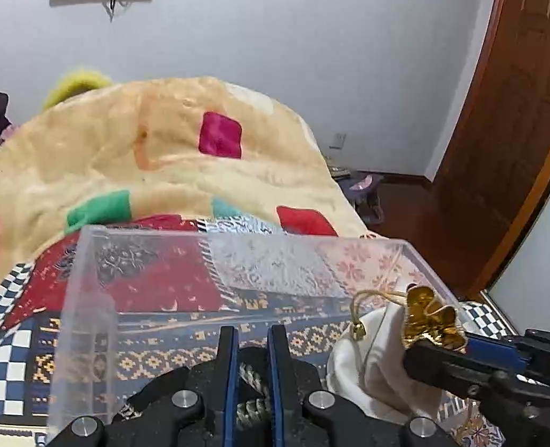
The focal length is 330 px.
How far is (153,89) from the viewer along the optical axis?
0.560m

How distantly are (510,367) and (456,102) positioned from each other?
7.214ft

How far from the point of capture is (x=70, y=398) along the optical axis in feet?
0.316

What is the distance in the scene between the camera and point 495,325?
1.055 ft

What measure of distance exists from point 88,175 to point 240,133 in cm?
29.3

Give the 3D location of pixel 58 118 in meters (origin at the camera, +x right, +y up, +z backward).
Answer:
(-0.400, 0.208, -0.495)

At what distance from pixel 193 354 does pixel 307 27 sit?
147.3 centimetres

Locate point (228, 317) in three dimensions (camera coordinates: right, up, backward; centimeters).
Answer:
(-3.6, -7.4, -24.8)

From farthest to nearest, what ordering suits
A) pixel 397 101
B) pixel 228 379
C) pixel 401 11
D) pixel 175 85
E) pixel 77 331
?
1. pixel 397 101
2. pixel 401 11
3. pixel 175 85
4. pixel 77 331
5. pixel 228 379

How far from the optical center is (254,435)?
0.301 ft

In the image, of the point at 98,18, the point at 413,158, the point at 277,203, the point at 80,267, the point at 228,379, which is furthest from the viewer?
the point at 413,158

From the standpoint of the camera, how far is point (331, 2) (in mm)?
1238

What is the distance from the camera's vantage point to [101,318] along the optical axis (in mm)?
185

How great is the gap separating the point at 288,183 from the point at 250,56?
0.962 metres

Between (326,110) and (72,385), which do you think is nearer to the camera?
(72,385)

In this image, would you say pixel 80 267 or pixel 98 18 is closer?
pixel 80 267

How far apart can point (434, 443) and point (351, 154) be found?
6.166 ft

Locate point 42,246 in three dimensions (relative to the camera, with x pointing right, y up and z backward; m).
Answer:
(-0.308, -0.023, -0.355)

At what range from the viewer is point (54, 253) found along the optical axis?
0.974 ft

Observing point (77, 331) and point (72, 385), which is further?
point (77, 331)

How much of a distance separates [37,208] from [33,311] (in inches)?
11.02

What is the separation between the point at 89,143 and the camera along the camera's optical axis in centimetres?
48.6

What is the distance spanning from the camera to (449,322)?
0.131 meters
